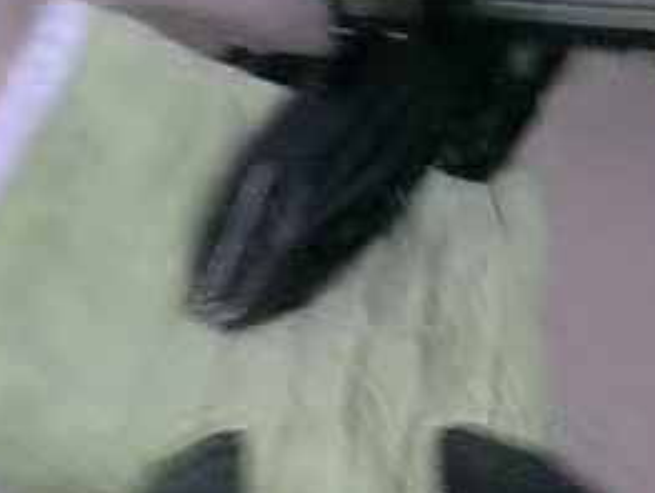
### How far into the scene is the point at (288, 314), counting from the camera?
about 0.189 m

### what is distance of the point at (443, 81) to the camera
about 0.211 m

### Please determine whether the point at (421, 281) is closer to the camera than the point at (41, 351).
nope

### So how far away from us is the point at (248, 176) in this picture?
about 0.200 m

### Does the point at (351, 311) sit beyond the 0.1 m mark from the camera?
yep

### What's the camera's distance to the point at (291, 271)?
about 0.187 m

